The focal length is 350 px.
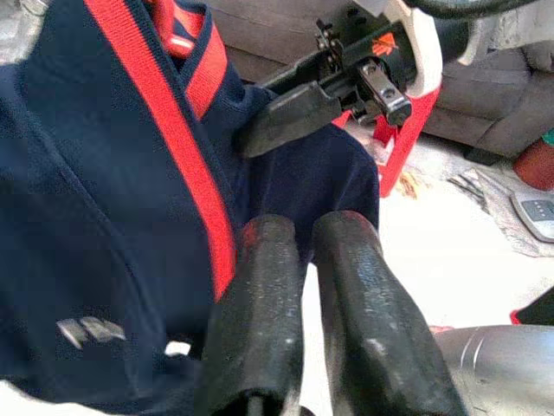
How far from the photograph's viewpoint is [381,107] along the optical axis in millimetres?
177

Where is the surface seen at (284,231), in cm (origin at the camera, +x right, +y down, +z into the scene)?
(0.1, 0.6, 9.2)

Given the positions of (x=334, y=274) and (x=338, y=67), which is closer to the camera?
(x=334, y=274)

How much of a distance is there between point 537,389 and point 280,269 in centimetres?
28.7

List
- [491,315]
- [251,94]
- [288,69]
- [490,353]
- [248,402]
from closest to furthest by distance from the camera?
[248,402], [251,94], [288,69], [490,353], [491,315]

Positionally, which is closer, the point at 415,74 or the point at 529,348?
the point at 415,74

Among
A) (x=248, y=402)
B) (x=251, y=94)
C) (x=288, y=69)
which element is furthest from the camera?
(x=288, y=69)

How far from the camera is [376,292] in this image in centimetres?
6.2

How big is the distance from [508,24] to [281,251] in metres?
0.19

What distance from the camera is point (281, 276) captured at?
0.222ft

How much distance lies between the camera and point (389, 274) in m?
0.07

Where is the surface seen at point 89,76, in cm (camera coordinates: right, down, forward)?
(-7.3, -5.0, 13.3)

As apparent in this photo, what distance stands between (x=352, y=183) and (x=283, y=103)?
7.8 cm

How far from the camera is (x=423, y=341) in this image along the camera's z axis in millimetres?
62

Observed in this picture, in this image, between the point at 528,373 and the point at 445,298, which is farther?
the point at 445,298

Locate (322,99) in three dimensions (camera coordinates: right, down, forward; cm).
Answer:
(2.2, -5.8, 18.8)

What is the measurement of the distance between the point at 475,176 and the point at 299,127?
1.33 meters

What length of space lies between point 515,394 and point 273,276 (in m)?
0.30

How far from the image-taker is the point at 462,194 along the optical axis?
1.23m

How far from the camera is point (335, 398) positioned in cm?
6.8

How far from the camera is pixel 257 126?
0.612 feet

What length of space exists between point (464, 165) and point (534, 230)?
0.33m

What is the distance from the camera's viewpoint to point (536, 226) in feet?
3.80
